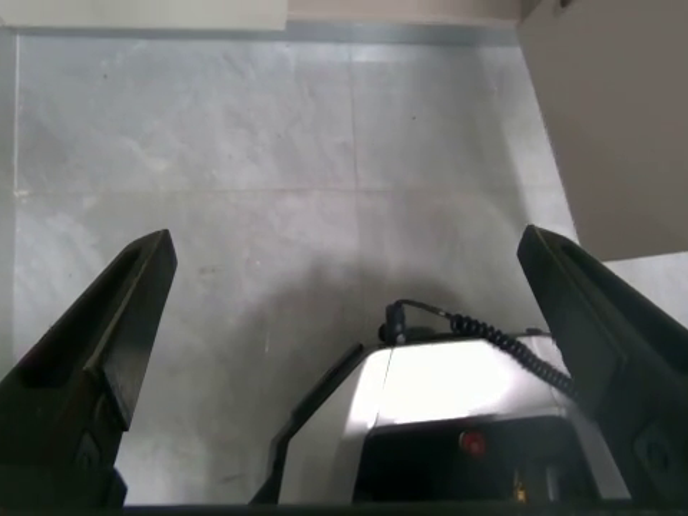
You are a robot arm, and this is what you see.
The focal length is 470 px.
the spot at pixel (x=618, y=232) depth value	25.3 in
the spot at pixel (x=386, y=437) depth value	21.1 in
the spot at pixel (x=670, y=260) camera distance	34.9 in
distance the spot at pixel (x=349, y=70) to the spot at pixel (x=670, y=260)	26.6 in
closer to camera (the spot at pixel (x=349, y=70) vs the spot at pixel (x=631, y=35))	the spot at pixel (x=631, y=35)
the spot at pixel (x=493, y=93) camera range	34.2 in
